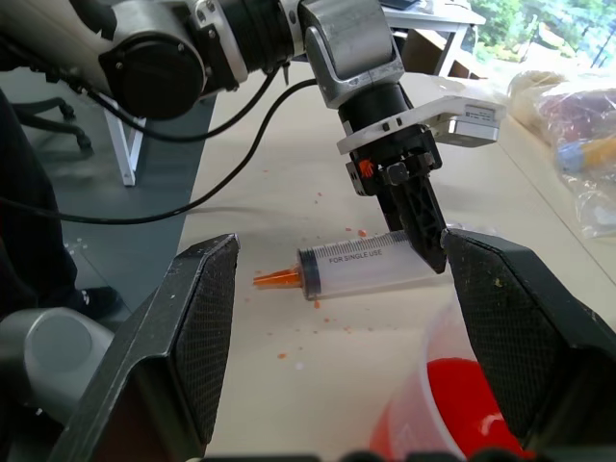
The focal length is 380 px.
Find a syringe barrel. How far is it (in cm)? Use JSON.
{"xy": [383, 260], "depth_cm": 27.2}
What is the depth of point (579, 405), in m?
0.061
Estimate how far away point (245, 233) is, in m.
0.324
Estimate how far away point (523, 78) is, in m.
0.576
